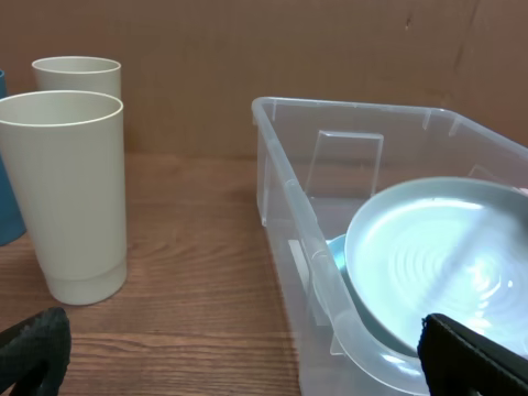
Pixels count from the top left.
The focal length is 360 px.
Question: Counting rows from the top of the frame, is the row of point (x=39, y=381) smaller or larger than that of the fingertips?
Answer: Larger

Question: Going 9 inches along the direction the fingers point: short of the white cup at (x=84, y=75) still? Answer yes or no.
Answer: Yes

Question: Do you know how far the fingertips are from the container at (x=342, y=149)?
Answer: 16.4 inches

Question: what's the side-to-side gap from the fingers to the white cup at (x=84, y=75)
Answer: 6.5 inches left

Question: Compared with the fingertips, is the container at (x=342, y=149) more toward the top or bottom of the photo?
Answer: Top

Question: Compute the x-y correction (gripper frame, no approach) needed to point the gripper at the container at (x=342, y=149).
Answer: 5.0 inches right and 3.1 inches down

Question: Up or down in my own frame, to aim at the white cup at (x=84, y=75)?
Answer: Up

